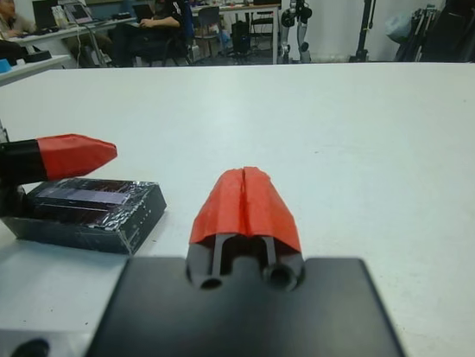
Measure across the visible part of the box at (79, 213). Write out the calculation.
True span ~ 10.3 cm
Endpoints: (21, 210), (159, 219)
Span in the image = sqrt((159 - 21)**2 + (219 - 210)**2) = 138 px
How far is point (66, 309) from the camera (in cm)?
15.1
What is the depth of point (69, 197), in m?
0.202
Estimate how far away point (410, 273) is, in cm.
15.3
